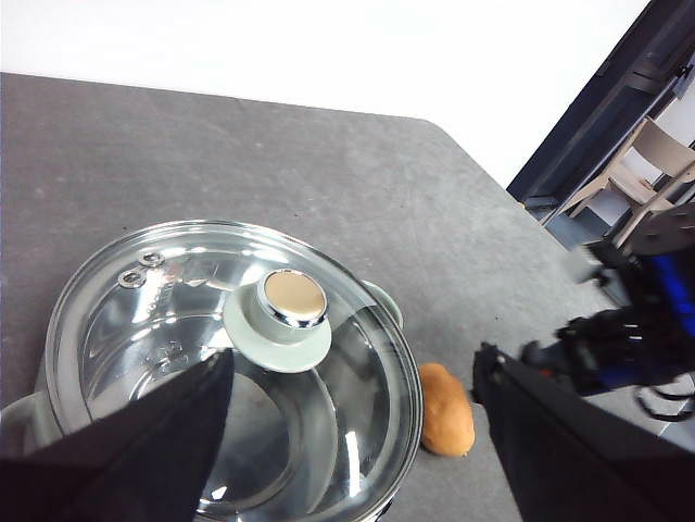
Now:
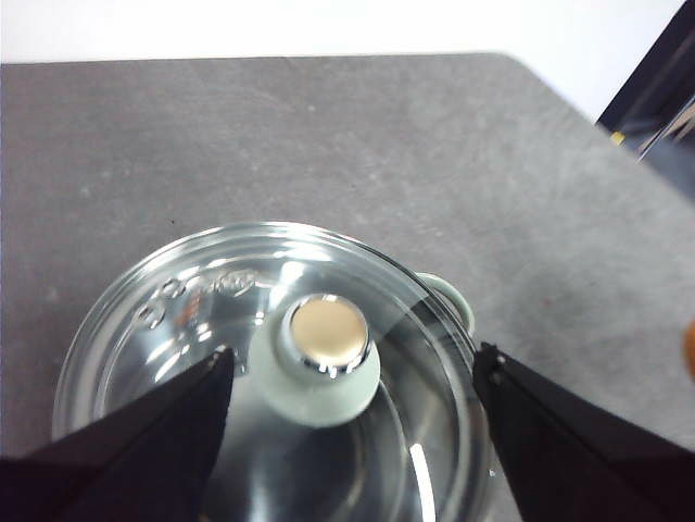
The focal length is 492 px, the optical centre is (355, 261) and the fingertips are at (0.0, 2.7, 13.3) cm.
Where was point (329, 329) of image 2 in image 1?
[295, 293]
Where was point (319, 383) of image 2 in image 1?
[281, 340]
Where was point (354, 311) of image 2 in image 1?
[316, 285]
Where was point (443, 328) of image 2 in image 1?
[385, 336]
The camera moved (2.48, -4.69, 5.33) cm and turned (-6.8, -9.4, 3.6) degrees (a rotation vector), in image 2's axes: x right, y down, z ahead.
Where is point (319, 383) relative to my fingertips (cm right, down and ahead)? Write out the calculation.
In image 1: (281, 340)
Lens distortion: small
With the camera's turn undone = (281, 340) rotated by (6.8, 9.4, -3.6) degrees = (366, 282)
Shift in y = 282 - 383 = -101 px
Pixels from centre = 282 - 261 = 21 px
Depth = (focal length * move down - pixels from centre * move ahead) / shift = (492 * (-4.69) - 21 * 5.33) / (-101) = (-2307.48 - 111.93) / (-101) = -2419.41 / (-101) = 24.0 cm
Right of the camera = (x - centre x) * depth / focal length = (319 - 355) * 24.0 / 492 = -1.8 cm
Down from the camera = (y - centre y) * depth / focal length = (383 - 261) * 24.0 / 492 = 6.0 cm
Offset = (right, down, depth) - fingertips = (-1.8, 6.0, 24.0) - (0.0, 2.7, 13.3) = (-1.8, 3.3, 10.7) cm
Between the fingers? no
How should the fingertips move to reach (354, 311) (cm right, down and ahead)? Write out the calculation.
In image 1: (316, 285)
Lens distortion: small
With the camera's turn undone = (316, 285) rotated by (6.8, 9.4, -3.6) degrees = (397, 226)
Shift in y = 226 - 311 = -85 px
Pixels from centre = 226 - 261 = -35 px
Depth = (focal length * move down - pixels from centre * move ahead) / shift = (492 * (-4.69) - (-35) * 5.33) / (-85) = (-2307.48 - (-186.55)) / (-85) = -2120.93 / (-85) = 25.0 cm
Right of the camera = (x - centre x) * depth / focal length = (354 - 355) * 25.0 / 492 = -0.1 cm
Down from the camera = (y - centre y) * depth / focal length = (311 - 261) * 25.0 / 492 = 2.5 cm
Offset = (right, down, depth) - fingertips = (-0.1, 2.5, 25.0) - (0.0, 2.7, 13.3) = (-0.1, -0.2, 11.7) cm
Between the fingers? no
